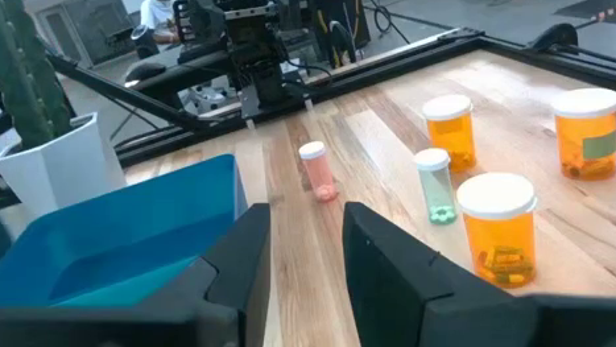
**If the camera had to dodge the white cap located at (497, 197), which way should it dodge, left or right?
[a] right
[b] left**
b

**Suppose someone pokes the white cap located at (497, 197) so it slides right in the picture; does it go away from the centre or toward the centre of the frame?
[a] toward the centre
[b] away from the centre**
b

